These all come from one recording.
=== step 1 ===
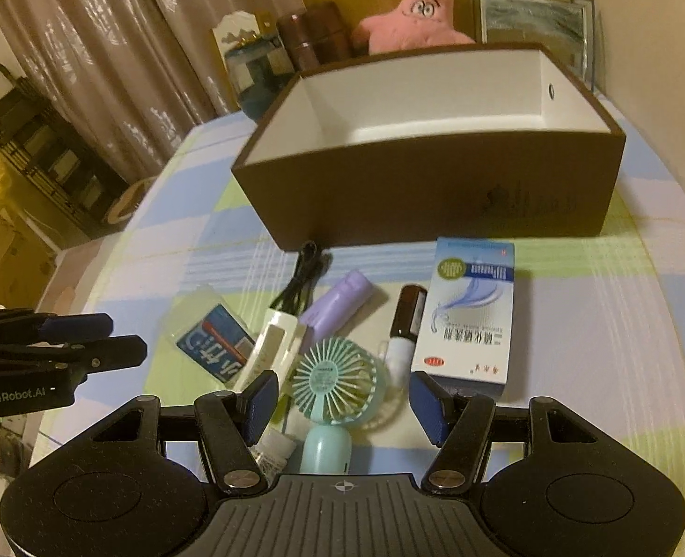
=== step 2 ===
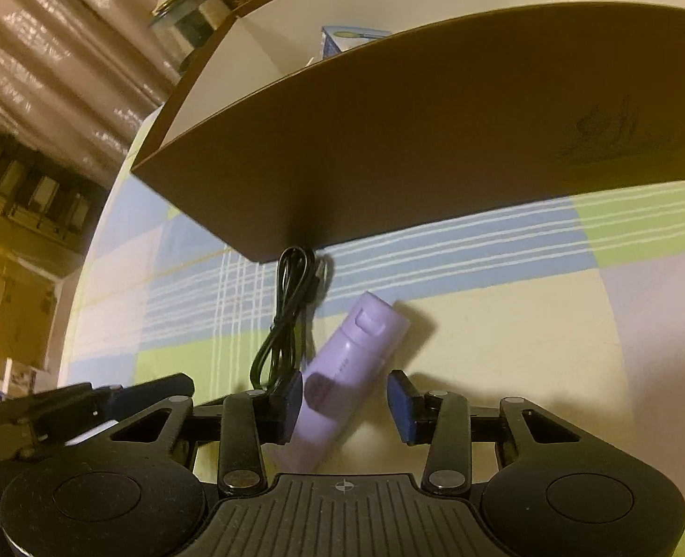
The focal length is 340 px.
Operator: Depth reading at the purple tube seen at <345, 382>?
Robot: 16.1 centimeters
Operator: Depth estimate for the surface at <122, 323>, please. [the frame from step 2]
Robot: 30.9 centimeters
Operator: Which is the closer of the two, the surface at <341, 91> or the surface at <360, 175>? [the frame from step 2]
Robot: the surface at <341, 91>
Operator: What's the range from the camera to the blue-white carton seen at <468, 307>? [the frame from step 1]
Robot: 23.4 centimeters
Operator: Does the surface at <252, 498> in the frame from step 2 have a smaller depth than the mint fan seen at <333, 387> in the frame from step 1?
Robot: yes
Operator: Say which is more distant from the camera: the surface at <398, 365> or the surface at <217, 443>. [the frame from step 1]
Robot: the surface at <398, 365>
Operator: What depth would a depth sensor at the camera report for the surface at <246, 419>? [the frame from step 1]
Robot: 9.4 centimeters
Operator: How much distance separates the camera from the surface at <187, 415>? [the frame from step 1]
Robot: 8.3 centimeters
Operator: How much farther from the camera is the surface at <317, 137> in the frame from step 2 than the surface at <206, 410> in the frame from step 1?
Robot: 6.1 centimeters
